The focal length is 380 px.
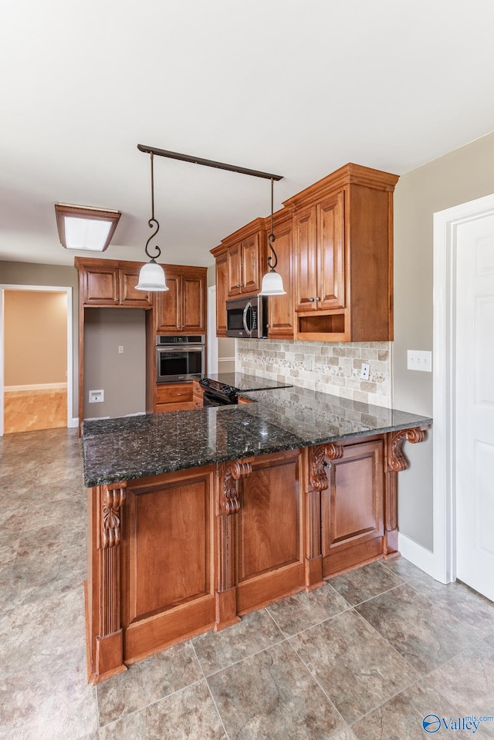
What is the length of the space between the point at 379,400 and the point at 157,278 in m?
1.63

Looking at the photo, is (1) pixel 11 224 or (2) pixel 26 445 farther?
(2) pixel 26 445

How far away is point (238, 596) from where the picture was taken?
1910 mm

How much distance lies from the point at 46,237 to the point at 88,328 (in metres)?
1.97

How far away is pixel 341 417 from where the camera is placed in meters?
2.22

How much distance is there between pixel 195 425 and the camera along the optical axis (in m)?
2.07

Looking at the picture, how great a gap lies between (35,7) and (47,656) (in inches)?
97.2

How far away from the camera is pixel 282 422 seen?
213 centimetres

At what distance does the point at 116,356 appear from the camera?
5879 mm

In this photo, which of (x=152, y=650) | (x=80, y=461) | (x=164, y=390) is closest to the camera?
(x=152, y=650)

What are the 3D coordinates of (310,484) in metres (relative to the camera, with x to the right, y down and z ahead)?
(0.35, 0.63, 2.04)

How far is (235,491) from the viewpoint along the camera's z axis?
5.90 ft

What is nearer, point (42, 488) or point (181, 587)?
point (181, 587)

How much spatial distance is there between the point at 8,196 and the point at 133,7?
2.08 metres

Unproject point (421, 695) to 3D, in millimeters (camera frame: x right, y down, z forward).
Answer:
(686, 1284, 1479)

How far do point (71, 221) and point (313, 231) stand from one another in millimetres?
1956

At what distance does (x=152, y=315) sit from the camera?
5.33 meters

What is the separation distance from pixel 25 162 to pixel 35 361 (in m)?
7.57

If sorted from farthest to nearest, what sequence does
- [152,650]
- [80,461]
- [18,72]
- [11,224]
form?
[80,461] > [11,224] > [152,650] > [18,72]

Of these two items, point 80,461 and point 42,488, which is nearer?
point 42,488

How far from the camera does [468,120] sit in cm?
173

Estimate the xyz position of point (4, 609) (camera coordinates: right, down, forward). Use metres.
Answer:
(-1.29, 1.27, 1.99)

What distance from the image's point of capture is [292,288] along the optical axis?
9.44 feet
